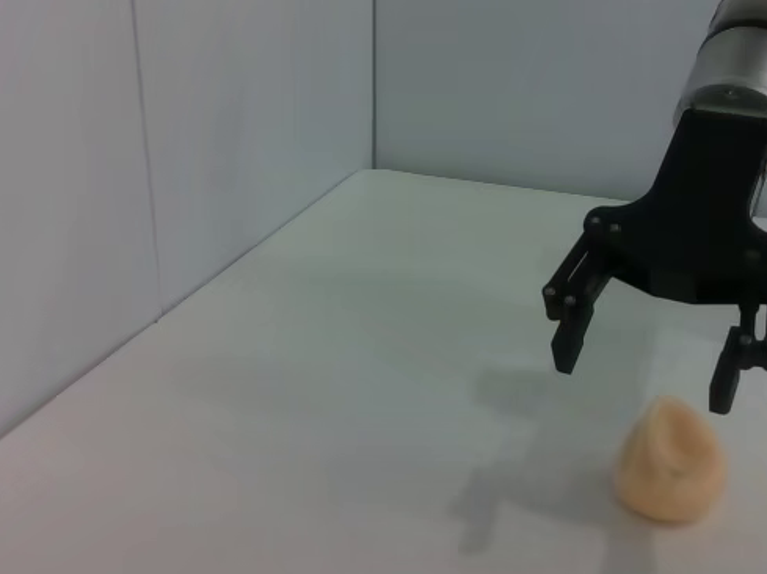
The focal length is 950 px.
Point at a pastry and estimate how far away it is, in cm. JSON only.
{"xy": [670, 465], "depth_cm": 48.6}
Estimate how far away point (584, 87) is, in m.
0.900
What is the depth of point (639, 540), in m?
0.480
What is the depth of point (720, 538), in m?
0.485
